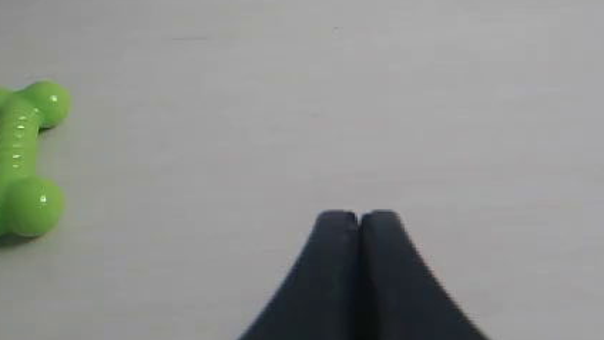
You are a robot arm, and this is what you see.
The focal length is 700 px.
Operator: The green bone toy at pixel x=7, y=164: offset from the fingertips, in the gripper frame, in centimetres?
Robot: The gripper should go 18.6 cm to the left, 11.0 cm down and 24.4 cm forward.
